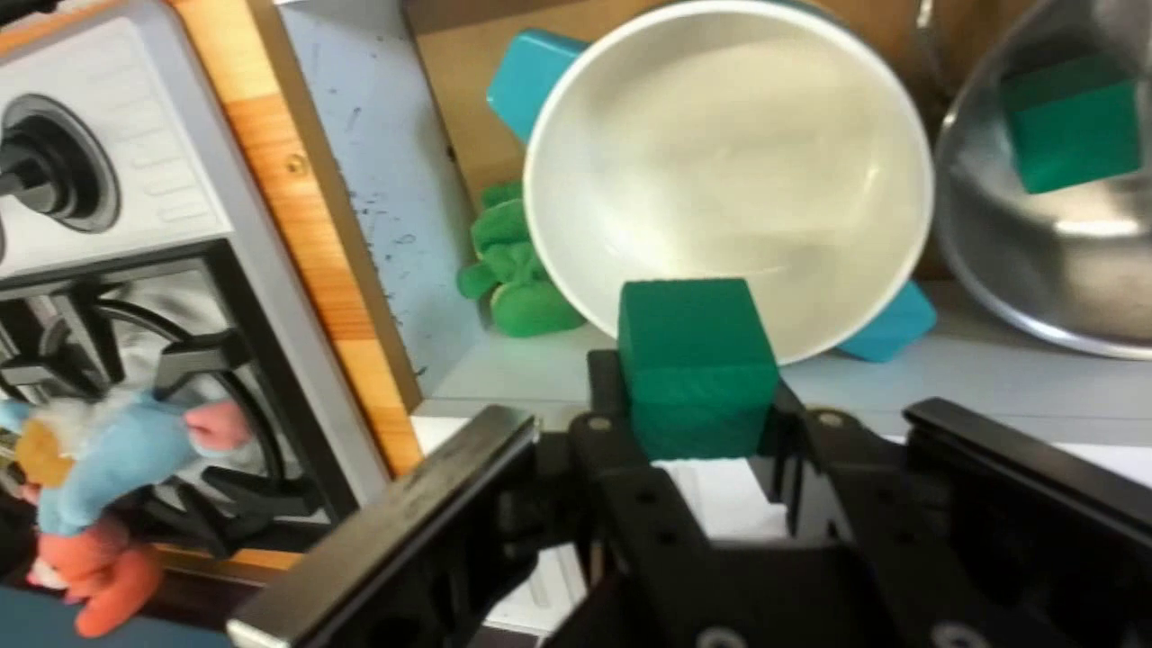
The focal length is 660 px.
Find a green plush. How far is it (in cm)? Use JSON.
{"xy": [526, 278], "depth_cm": 29.0}
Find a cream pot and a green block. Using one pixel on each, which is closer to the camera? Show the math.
Cream pot: at (729, 162), depth ~ 25.2 cm
Green block: at (697, 350), depth ~ 14.5 cm
Compare the depths: 14.5 < 25.2
Closer: green block
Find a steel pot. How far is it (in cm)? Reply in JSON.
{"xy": [981, 253], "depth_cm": 20.2}
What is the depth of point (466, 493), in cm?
10.6
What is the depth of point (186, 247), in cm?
23.0
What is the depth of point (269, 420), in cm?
24.9
